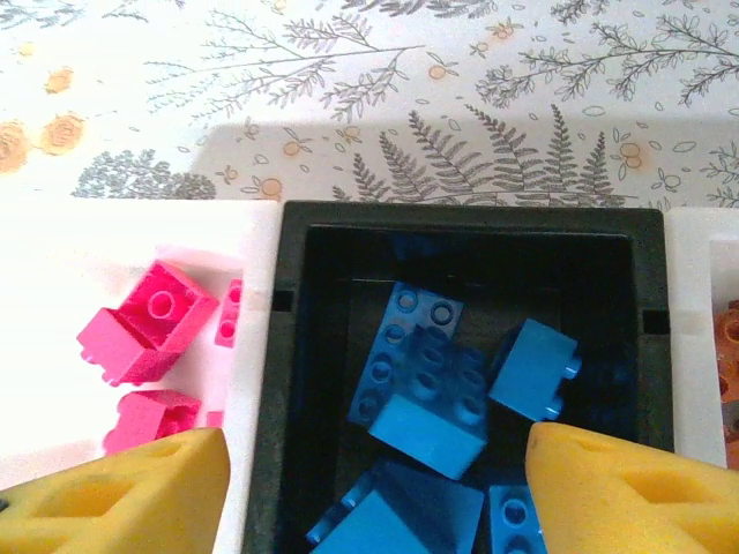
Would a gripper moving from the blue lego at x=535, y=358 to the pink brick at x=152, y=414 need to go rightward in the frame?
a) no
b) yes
a) no

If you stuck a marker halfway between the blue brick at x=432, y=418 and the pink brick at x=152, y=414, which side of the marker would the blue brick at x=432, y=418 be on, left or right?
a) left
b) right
b) right

